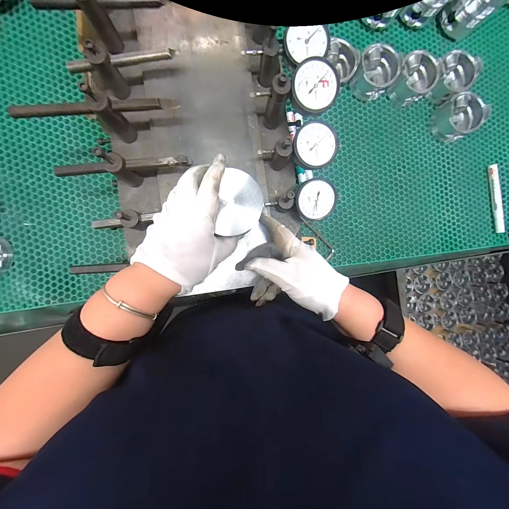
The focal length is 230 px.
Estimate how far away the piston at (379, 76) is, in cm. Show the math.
Opposite edges: (387, 45), (364, 101)
True size ≈ 11.7 cm
Size in pixels = √((387 − 364)² + (101 − 45)²) = 61 px
Distance from the camera = focal length × true size / size in pixels = 230 × 11.7 / 61 = 44.1 cm
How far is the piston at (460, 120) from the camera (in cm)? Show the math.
Opposite edges: (432, 134), (482, 100)
True size ≈ 12.4 cm
Size in pixels = √((482 − 432)² + (134 − 100)²) = 60 px
Distance from the camera = focal length × true size / size in pixels = 230 × 12.4 / 60 = 47.5 cm
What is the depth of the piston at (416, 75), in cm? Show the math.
Opposite edges: (428, 52), (399, 106)
True size ≈ 12.1 cm
Size in pixels = √((428 − 399)² + (106 − 52)²) = 61 px
Distance from the camera = focal length × true size / size in pixels = 230 × 12.1 / 61 = 45.6 cm
